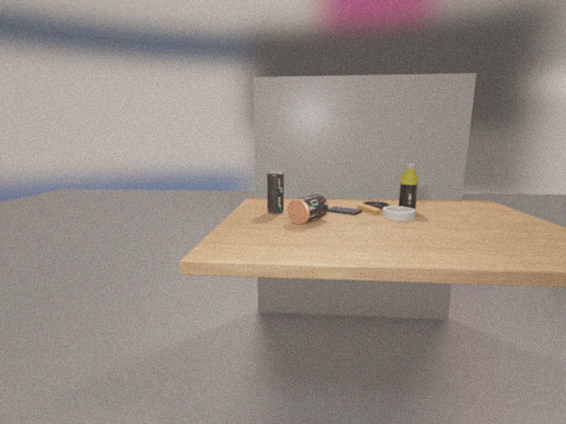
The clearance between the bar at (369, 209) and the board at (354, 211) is 0.5 inches.
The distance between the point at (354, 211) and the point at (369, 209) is 2.1 inches.
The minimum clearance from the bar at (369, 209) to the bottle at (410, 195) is 3.1 inches.
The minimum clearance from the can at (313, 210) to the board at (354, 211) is 3.5 inches.
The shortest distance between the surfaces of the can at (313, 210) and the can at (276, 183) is 3.3 inches.
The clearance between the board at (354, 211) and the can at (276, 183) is 5.5 inches.
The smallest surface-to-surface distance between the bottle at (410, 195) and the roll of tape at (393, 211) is 0.8 inches.
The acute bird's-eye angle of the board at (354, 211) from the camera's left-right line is 35 degrees.
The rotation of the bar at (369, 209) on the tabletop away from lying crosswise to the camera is 70 degrees.
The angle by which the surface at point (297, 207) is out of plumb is 0 degrees.
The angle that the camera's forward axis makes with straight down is 77 degrees.
